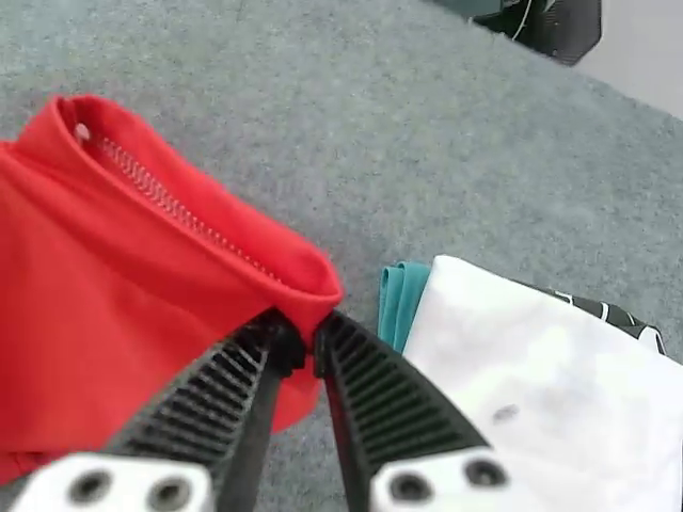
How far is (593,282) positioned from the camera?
36.6cm

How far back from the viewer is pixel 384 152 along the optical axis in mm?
363

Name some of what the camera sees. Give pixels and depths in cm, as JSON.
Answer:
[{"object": "teal shirt", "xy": [400, 304], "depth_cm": 30.9}, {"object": "folded white shirt", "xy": [534, 373], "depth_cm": 27.3}]

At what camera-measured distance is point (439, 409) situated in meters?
0.093

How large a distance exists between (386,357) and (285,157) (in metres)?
0.254

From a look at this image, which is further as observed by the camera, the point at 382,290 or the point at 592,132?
the point at 592,132

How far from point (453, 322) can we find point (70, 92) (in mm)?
288

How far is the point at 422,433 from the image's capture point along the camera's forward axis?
0.289 feet

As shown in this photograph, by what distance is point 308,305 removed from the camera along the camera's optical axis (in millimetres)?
135

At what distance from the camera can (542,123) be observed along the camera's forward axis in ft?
1.341

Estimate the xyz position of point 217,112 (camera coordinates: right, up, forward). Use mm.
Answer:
(-83, 97, 343)

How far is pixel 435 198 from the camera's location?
1.179 ft

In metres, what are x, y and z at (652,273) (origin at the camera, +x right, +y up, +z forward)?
(0.250, -0.018, 0.381)

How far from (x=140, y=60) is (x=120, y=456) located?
32.8 cm

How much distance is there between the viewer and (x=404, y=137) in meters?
0.373

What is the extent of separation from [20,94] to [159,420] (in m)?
0.312

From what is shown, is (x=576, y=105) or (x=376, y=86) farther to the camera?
(x=576, y=105)

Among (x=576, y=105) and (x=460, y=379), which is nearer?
(x=460, y=379)
